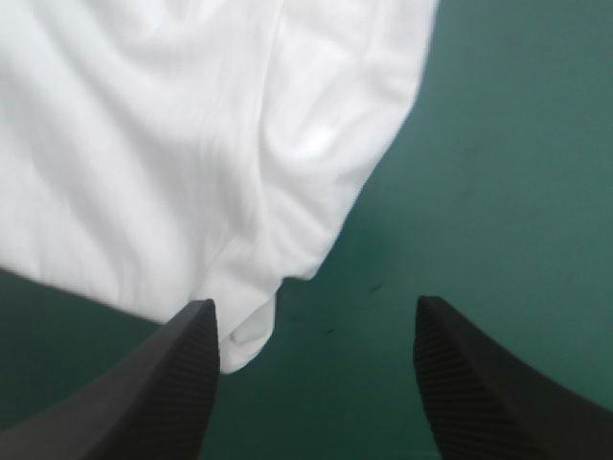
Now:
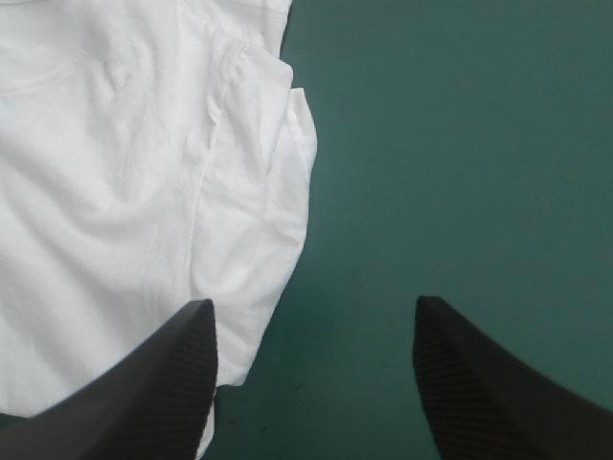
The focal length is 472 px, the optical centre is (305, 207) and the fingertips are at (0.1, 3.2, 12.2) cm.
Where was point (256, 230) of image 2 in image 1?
[350, 76]
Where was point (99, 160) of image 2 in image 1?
out of view
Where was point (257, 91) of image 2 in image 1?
out of view
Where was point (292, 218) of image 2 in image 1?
[401, 64]
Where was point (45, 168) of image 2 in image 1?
out of view
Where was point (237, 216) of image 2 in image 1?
[327, 51]
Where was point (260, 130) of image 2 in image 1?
out of view
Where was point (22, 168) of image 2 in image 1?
out of view
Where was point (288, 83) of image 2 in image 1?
out of view
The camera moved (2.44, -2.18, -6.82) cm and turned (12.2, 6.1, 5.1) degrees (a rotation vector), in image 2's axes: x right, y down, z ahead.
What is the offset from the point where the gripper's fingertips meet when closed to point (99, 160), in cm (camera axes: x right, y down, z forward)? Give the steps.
Same point in image 1: out of view, so can't triangulate
Estimated depth ≈ 29.5 cm
Right of the camera = (x − centre x) × depth / focal length = (99 − 305) × 29.5 / 472 = -12.9 cm
Down from the camera = (y − centre y) × depth / focal length = (160 − 207) × 29.5 / 472 = -2.9 cm
Offset = (right, down, depth) − fingertips = (-12.9, -2.9, 29.5) − (0.1, 3.2, 12.2) = (-13.0, -6.1, 17.3) cm
Between the fingers? no
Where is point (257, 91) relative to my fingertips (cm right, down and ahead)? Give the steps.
Same point in image 1: out of view, so can't triangulate
Estimated depth ≈ 30.6 cm
Right of the camera = (x − centre x) × depth / focal length = (257 − 305) × 30.6 / 472 = -3.1 cm
Down from the camera = (y − centre y) × depth / focal length = (91 − 207) × 30.6 / 472 = -7.5 cm
Offset = (right, down, depth) − fingertips = (-3.1, -7.5, 30.6) − (0.1, 3.2, 12.2) = (-3.2, -10.7, 18.4) cm
Between the fingers? no
